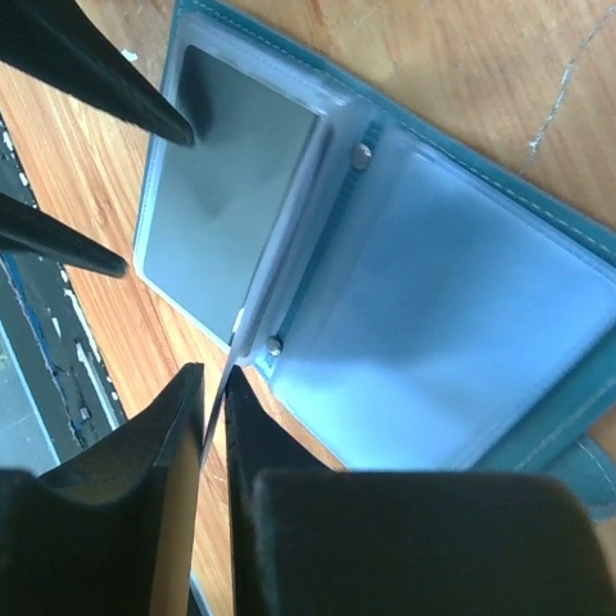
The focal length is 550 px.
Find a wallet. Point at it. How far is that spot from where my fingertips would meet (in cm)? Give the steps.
Where the fingertips would meet: pixel (211, 378), depth ≈ 14.9 cm
Wallet: pixel (460, 317), depth ≈ 13.2 cm
Forward = object depth − fingertip depth = 13.2 − 14.9 = -1.7 cm
Right of the fingertips ≈ 6.0 cm
Down from the fingertips ≈ -1.7 cm
Distance = √(forward² + right² + down²) = √((-1.7)² + 6.0² + (-1.7)²) = 6.5 cm
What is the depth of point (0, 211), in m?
0.130
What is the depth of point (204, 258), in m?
0.183
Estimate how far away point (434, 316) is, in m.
0.137
